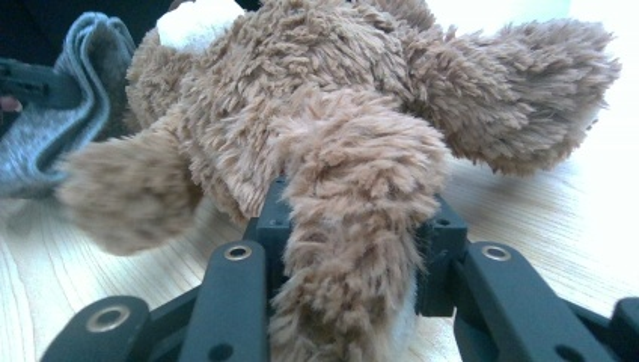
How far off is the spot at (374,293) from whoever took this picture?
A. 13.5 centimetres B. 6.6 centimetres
B
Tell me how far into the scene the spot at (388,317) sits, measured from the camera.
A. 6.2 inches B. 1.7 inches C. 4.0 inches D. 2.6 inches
D
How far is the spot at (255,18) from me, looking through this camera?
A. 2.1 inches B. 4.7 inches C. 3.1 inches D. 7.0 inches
B
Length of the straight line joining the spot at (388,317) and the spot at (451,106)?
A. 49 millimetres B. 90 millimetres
B
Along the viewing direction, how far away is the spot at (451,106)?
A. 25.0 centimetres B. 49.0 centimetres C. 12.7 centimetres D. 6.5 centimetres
C
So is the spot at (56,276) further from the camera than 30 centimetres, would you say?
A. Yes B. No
B
